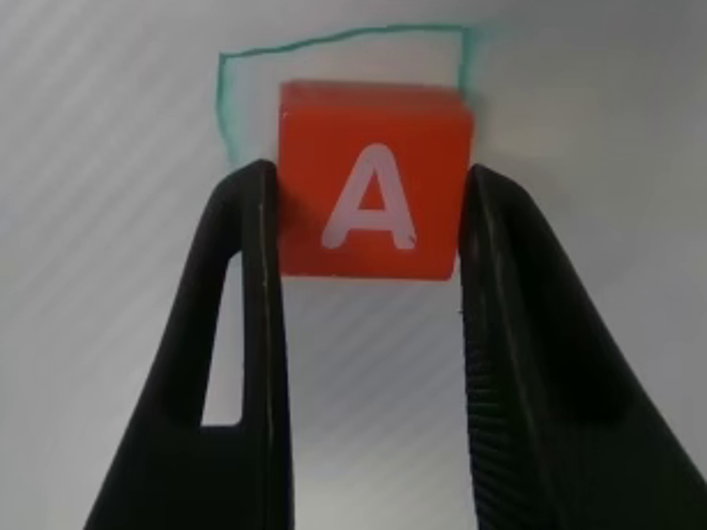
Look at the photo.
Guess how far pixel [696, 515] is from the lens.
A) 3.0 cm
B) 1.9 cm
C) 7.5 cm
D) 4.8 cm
C
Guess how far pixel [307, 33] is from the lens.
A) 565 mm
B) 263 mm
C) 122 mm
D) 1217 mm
C
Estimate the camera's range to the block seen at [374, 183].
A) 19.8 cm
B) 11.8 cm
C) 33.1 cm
B
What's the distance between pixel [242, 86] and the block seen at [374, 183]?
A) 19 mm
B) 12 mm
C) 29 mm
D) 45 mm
C
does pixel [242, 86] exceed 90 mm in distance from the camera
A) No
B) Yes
B
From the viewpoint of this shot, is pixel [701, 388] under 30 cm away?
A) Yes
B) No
A
